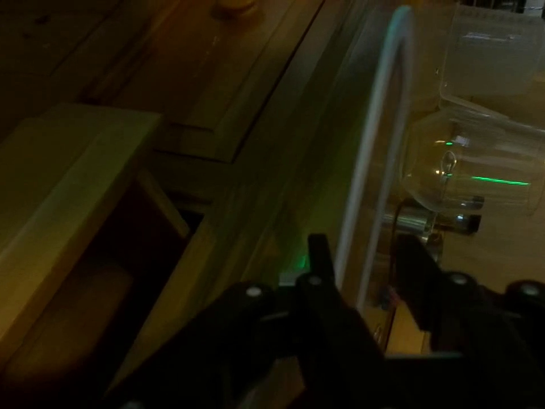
Which one is deeper in the image, the surface at [362, 44] or the surface at [340, 190]?
the surface at [362, 44]
Work out how far the surface at [67, 91] is from the camera's viewpoint.
around 43.3 centimetres
Say the depth of the surface at [131, 142].
around 23.4 centimetres
At what distance from the camera does the surface at [445, 315] appear?
around 11.6 centimetres
how far away is the surface at [340, 190] from the surface at [362, 44]
around 12.9 centimetres
Determine the distance from the surface at [67, 91] to the surface at [542, 141].
around 44.0 centimetres
Would you say the surface at [542, 141] sits under 40 centimetres away from the camera? (Y/N)
Y
